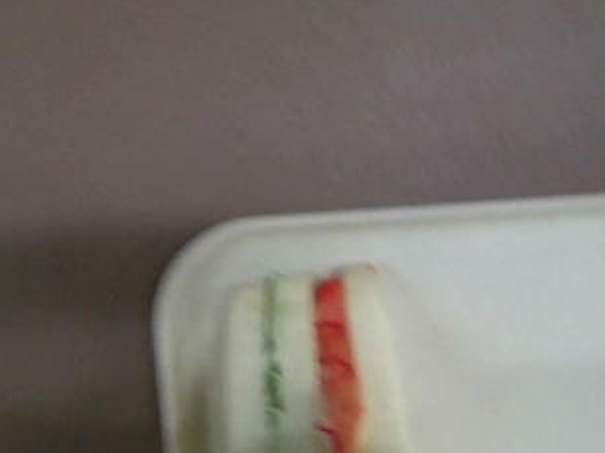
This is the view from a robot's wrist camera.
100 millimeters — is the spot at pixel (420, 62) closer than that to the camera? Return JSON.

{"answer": false}

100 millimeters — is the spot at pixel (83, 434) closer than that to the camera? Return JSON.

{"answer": false}

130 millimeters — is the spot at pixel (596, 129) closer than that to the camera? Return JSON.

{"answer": false}

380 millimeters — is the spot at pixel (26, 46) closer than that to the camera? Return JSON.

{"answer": true}

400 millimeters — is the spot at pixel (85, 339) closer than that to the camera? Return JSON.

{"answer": true}

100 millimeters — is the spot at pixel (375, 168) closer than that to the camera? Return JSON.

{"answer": false}

